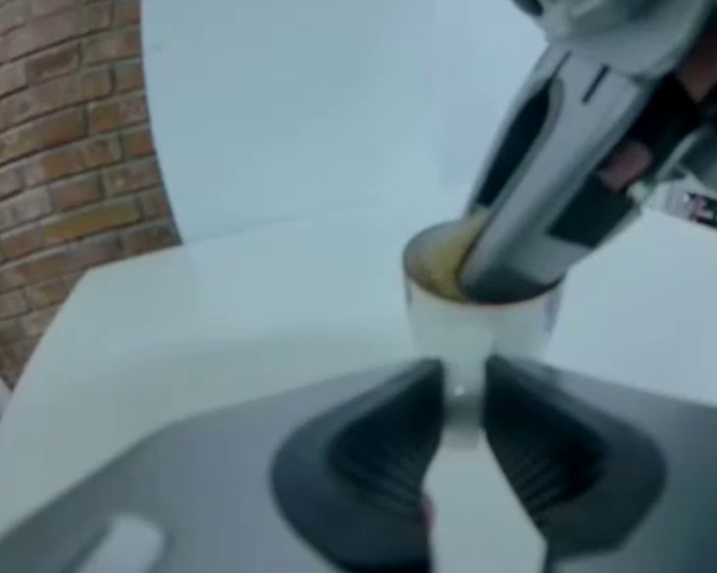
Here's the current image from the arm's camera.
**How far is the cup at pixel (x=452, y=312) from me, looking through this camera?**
That's 11.5 cm.

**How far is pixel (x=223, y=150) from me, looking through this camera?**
That's 36.5 cm.

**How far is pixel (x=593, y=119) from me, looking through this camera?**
That's 4.6 cm.

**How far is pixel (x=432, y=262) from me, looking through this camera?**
That's 12.6 cm.

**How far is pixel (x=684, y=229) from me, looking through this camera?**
That's 24.6 cm.

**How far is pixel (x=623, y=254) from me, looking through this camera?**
That's 24.3 cm.

